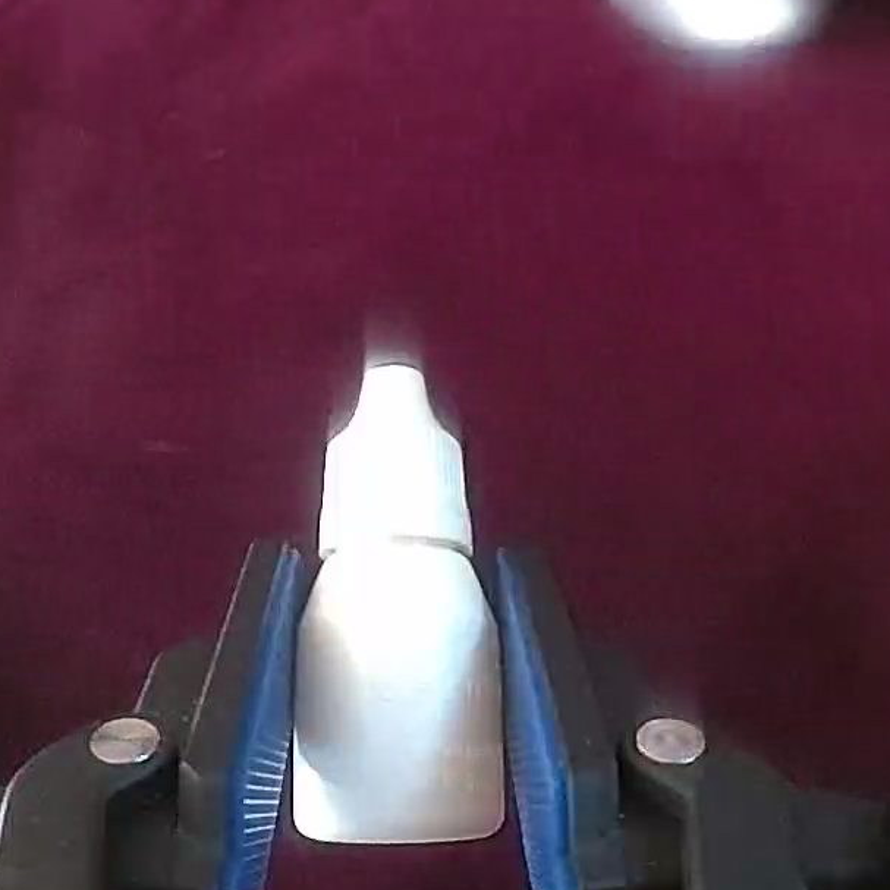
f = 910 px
- Estimate the distance from the camera to the white bottle @ (401, 656). I need it in metres. Digits only.
= 0.100
- Would you mind estimating how wide the white bottle @ (401, 656) is, in metres? Digits only.
= 0.022
